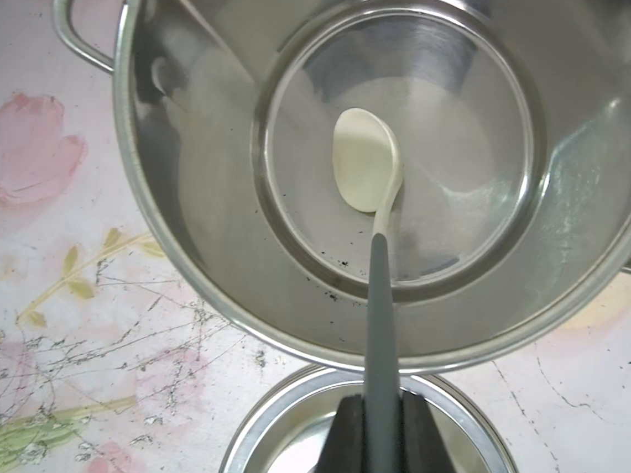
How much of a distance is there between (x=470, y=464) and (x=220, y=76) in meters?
0.34

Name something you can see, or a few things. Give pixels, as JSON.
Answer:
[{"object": "spoon", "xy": [367, 160]}]

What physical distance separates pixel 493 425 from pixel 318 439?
0.15 metres

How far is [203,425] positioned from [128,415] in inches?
2.83

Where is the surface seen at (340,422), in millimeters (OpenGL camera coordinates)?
(6, -38, -86)

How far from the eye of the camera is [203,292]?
0.18m

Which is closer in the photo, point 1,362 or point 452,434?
point 452,434

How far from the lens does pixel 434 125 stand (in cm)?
31.4

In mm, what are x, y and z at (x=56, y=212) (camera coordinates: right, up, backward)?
(-245, 25, -406)

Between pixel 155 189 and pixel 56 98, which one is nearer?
pixel 155 189

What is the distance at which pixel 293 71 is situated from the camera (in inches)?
13.42

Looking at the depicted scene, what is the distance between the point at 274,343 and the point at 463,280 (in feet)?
0.62

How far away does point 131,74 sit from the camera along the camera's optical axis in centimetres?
19.3

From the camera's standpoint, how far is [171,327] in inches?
14.79

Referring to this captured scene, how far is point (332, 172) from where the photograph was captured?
0.34m

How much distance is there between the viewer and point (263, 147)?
34.7 cm

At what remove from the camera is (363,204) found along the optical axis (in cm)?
30.4
